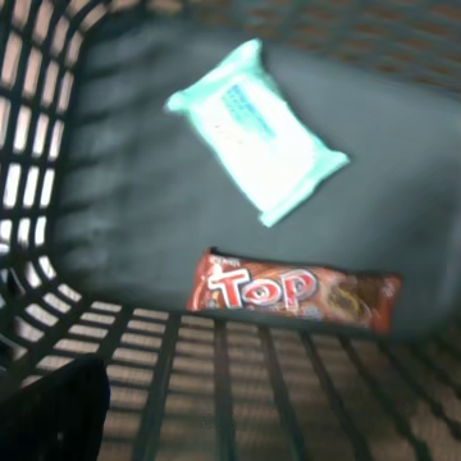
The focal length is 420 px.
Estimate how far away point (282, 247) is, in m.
0.361
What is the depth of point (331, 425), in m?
0.219
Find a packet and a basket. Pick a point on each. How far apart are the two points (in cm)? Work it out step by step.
Packet: pixel (278, 160), depth ~ 33.2 cm
Basket: pixel (19, 190), depth ~ 27.9 cm
Difference in the image plane ~ 17.6 cm
Depth difference = 33.2 - 27.9 = 5.3 cm
Distance = sqrt(difference in the image plane**2 + depth difference**2) = sqrt(17.6**2 + 5.3**2) = 18.4 cm
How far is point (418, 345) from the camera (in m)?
0.371
